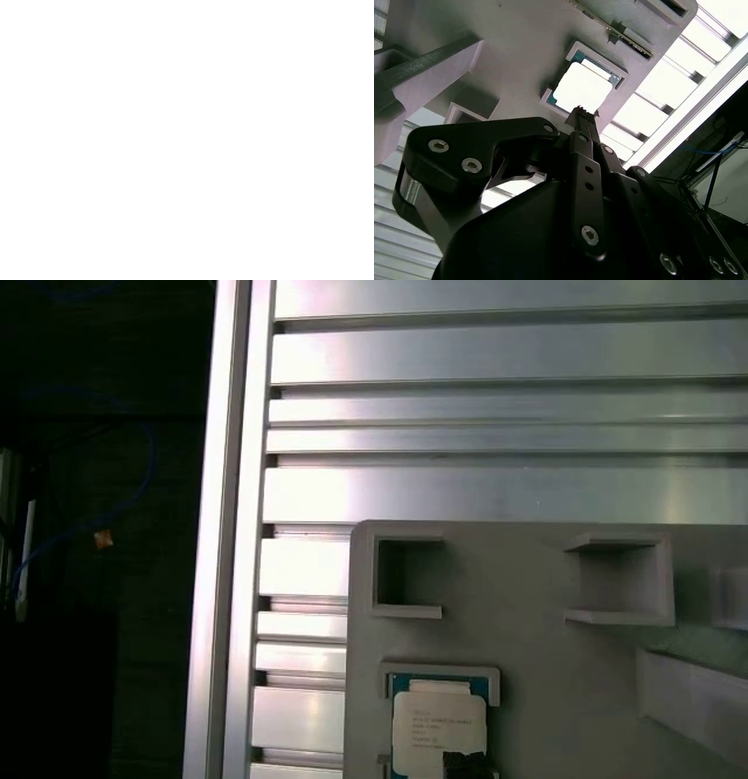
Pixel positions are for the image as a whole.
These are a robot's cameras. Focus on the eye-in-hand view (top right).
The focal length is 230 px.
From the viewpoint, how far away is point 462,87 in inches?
8.51

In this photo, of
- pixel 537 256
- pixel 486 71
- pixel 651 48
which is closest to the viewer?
pixel 537 256

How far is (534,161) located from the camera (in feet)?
0.370

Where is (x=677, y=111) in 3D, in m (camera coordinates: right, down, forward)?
(0.121, -0.030, 0.238)

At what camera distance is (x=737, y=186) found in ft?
4.074

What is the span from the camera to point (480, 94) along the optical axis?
216mm

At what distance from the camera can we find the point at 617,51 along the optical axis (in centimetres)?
19.7

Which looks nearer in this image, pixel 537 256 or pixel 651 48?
pixel 537 256

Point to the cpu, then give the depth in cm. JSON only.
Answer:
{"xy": [582, 88], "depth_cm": 20.2}

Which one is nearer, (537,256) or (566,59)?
(537,256)

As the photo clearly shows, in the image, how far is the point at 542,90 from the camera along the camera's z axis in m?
0.216

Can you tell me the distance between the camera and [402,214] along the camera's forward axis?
83mm

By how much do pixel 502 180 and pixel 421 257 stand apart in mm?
391

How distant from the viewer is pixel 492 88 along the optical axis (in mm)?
215

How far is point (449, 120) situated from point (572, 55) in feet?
0.377

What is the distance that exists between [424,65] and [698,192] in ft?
4.731

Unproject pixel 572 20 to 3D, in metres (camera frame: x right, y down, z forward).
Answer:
(0.010, -0.096, 0.184)

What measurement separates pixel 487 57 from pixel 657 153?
0.206 m
